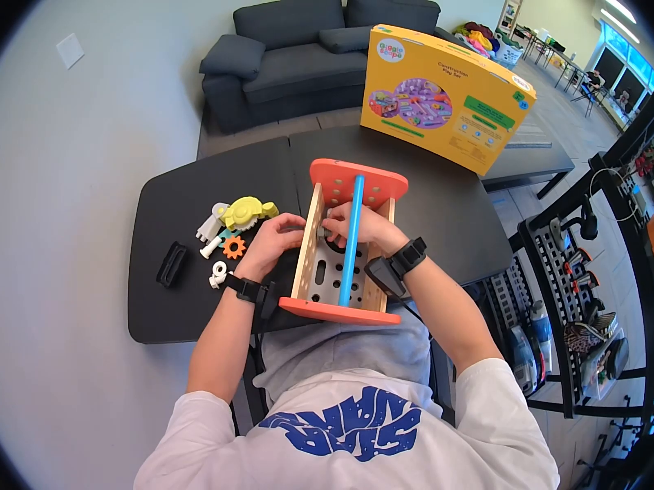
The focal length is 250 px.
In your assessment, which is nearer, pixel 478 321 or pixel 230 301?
pixel 478 321

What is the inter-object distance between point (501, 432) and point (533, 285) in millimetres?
1290

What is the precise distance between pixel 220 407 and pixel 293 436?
0.400 feet

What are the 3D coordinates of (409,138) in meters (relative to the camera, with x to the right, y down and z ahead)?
(0.230, -0.302, 0.633)

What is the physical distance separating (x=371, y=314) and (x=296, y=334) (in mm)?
237

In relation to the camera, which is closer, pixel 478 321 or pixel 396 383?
pixel 478 321

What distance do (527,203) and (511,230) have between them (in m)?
0.382

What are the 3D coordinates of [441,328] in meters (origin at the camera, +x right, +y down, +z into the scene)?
(0.173, 0.125, 0.336)

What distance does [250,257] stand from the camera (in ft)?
1.336

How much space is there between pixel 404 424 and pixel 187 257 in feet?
1.718

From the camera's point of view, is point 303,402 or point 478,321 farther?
point 303,402

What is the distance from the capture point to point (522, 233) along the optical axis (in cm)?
74.9

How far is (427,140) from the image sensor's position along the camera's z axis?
1.999ft

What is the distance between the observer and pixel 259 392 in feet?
1.866

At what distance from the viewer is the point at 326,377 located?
1.288ft

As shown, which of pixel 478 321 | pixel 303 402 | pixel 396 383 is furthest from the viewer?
pixel 396 383

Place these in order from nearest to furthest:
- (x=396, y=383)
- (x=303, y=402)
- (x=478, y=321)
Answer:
(x=478, y=321), (x=303, y=402), (x=396, y=383)

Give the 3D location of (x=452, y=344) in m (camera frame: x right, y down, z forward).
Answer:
(0.187, 0.148, 0.320)

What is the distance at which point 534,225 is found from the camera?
721mm

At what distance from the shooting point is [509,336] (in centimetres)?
97.2

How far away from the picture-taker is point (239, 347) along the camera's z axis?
368 mm

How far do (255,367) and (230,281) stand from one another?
0.330 meters

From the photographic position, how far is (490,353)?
0.923ft
